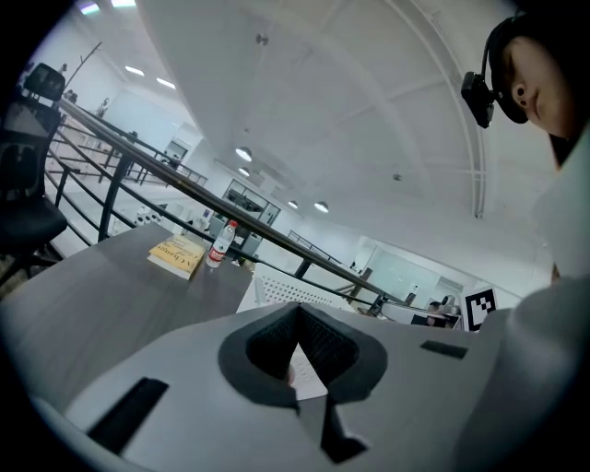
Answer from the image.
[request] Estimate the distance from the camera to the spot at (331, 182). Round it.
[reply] Approximately 15 ft
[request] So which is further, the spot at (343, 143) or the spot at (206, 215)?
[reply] The spot at (206, 215)
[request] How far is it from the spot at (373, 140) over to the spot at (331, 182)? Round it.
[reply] Approximately 8 ft
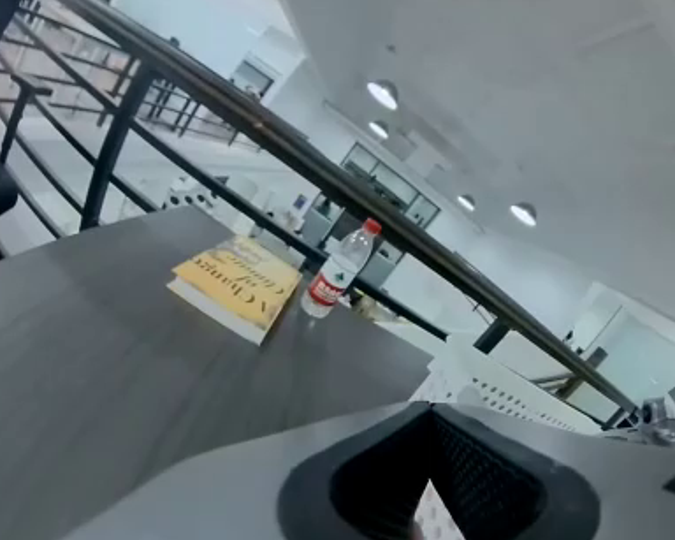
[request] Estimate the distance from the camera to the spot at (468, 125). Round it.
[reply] Approximately 14 ft
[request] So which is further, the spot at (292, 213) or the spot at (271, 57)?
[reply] The spot at (292, 213)
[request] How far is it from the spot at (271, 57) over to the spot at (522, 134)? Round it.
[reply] Approximately 16 ft
